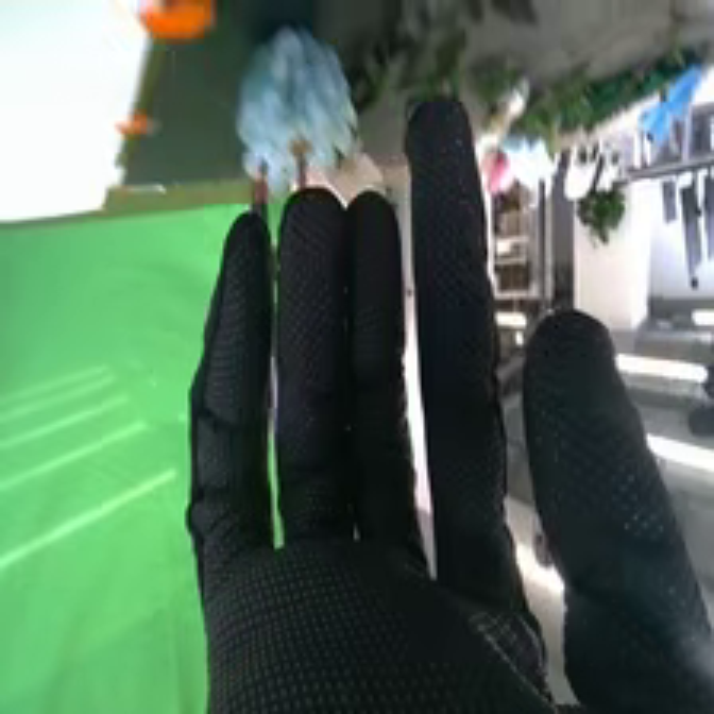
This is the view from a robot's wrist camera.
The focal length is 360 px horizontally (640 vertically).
**Does pixel column 186, row 349 lie farther from the camera than pixel column 30, row 253? Write 1 for yes and 0 for no.**
1

**Does pixel column 87, row 451 lie farther from the camera than pixel column 176, row 361? Write 1 for yes and 0 for no.**
0

**Does pixel column 43, row 447 lie farther from the camera than pixel column 151, row 495? Write 1 for yes and 0 for no.**
0

**How far back from the lens is pixel column 116, row 364? Answer in a sentence.**
Pixel column 116, row 364 lies at roughly 1074 mm from the camera.

**Distance, pixel column 151, row 495 to pixel column 87, row 451? Answer in a sentence.**
Measured in 3D, the distance from pixel column 151, row 495 to pixel column 87, row 451 is 193 mm.

**Pixel column 116, row 364 to pixel column 176, row 361, how far? Answer in a sentence.**
Between pixel column 116, row 364 and pixel column 176, row 361, the distance is 170 mm.

